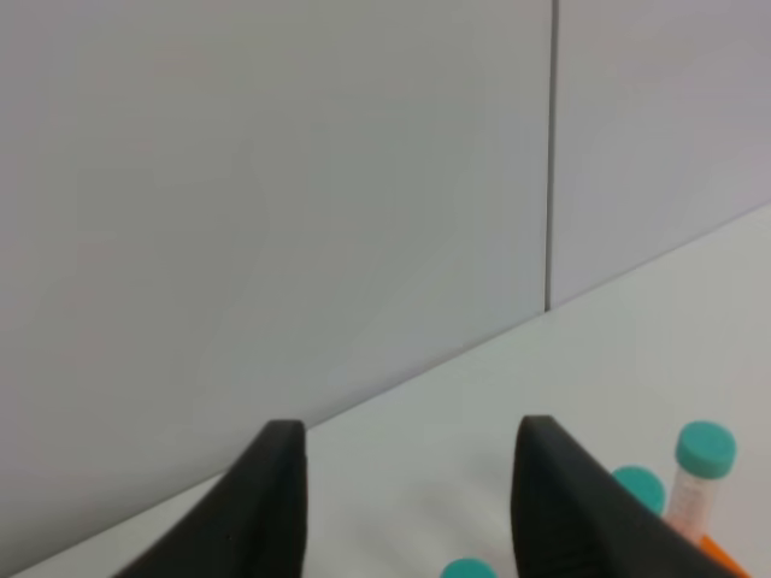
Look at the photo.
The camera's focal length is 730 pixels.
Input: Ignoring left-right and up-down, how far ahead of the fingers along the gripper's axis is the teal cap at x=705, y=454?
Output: Approximately 4.9in
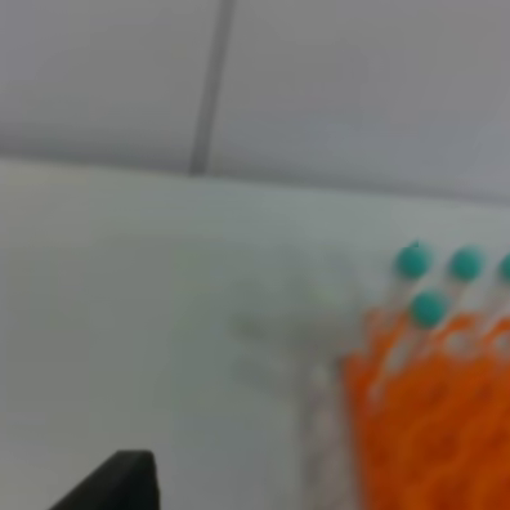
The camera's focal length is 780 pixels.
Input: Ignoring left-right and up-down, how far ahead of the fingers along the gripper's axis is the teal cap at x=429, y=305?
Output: Approximately 12.4in
